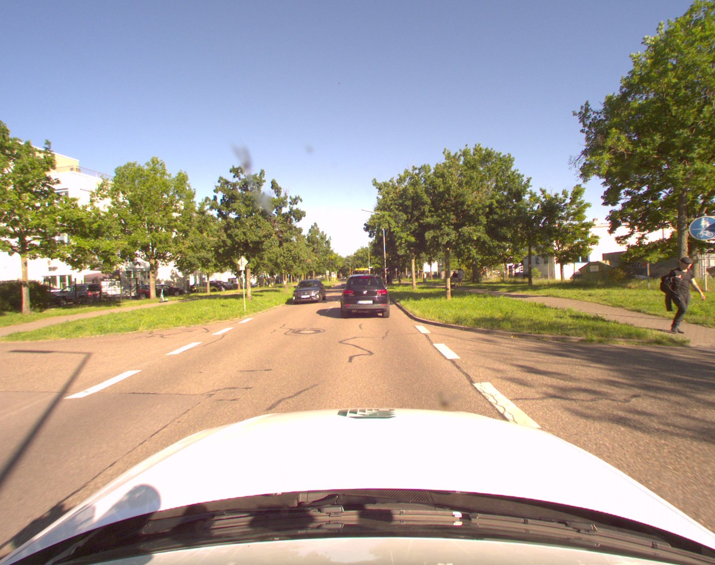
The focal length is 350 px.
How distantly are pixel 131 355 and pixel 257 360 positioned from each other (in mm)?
3601

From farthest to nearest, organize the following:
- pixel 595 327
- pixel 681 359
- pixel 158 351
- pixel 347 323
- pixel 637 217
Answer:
1. pixel 637 217
2. pixel 347 323
3. pixel 595 327
4. pixel 158 351
5. pixel 681 359

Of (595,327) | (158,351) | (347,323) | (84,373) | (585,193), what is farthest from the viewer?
(585,193)

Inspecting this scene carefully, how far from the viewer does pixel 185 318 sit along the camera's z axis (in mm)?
14618

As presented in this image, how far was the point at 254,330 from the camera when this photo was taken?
441 inches

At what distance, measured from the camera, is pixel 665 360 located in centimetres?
596

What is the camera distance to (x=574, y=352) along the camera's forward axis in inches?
265

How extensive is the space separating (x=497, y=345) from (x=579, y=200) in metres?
27.2

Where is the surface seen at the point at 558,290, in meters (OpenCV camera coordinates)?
(11.45, 0.41, 19.72)

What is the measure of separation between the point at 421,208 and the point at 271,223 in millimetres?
13956

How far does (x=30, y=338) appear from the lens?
40.7 ft

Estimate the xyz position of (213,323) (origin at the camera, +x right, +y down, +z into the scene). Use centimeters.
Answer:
(-582, 162, 1418)

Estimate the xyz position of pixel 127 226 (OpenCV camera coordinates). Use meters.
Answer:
(-17.59, -4.21, 26.81)

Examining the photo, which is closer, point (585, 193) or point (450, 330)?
point (450, 330)

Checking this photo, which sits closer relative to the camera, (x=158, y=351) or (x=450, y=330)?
(x=158, y=351)

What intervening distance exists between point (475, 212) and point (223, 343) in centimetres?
1211

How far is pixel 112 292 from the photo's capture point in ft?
98.7

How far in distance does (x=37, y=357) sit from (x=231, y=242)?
14.5m

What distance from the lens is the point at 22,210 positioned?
53.4ft

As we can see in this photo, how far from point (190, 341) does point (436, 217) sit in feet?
37.8

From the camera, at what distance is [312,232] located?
60064mm

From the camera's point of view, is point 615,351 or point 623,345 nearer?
point 615,351

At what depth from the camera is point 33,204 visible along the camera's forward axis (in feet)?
53.2
